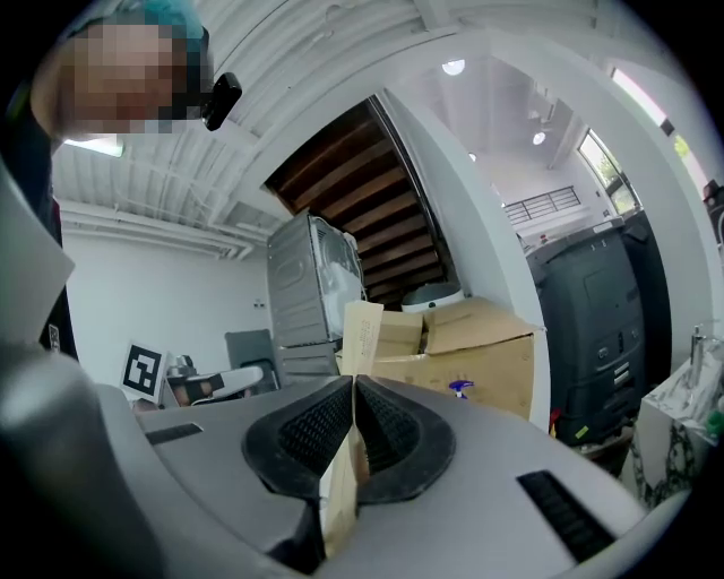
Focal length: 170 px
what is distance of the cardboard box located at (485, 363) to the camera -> 0.3 metres
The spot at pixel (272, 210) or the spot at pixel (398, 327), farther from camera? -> the spot at pixel (272, 210)
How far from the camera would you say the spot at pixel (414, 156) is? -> 1.4 metres
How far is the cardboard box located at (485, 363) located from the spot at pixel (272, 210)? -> 2.1 metres
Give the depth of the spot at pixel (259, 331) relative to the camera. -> 2.1 metres
